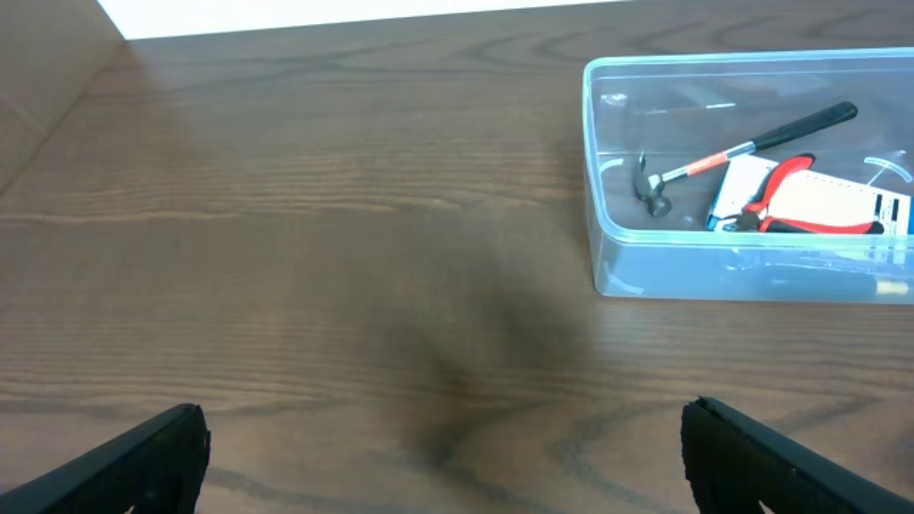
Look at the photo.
To point my fingers straight at the hammer, up or down in my image?
Up
Give me the fingertip distance to the container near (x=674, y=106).
Approximately 399 millimetres
Is the pliers leftward or rightward of the gripper?
Right
